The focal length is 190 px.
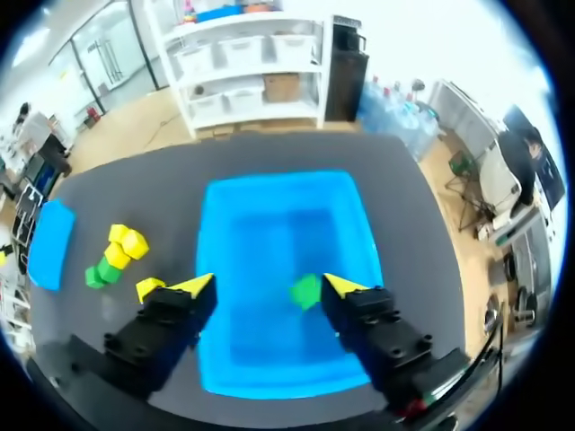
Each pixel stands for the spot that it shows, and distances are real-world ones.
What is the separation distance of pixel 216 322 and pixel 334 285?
0.145 meters

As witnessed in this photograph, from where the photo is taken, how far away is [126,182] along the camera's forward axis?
0.324 metres

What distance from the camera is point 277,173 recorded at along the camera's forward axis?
307 millimetres

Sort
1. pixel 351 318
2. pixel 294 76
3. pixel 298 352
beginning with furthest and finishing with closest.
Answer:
pixel 294 76
pixel 298 352
pixel 351 318

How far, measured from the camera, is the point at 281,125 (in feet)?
4.895

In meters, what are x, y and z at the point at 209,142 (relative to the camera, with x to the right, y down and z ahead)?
(-0.142, -0.144, 0.360)

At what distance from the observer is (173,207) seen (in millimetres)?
284

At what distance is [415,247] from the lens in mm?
235

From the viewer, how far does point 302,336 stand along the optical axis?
186 millimetres

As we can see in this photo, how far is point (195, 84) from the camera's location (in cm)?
110.1

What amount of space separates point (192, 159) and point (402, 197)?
39.7 cm

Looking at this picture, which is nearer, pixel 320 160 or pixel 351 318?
pixel 351 318

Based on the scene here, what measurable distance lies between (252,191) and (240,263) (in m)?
0.092

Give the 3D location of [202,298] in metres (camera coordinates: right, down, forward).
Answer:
(-0.039, 0.046, 0.086)

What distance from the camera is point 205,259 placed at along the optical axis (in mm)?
172

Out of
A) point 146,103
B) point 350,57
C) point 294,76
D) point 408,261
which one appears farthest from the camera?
point 146,103

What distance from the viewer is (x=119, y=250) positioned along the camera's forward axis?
219mm

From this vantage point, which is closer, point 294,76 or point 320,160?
point 320,160

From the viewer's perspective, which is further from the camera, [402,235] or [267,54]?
[267,54]

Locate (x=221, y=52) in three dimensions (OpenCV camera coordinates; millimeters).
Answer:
(-381, -1068, 899)

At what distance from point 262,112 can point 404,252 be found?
1439mm

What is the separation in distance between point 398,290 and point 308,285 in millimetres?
135

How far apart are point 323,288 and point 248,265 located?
136 mm
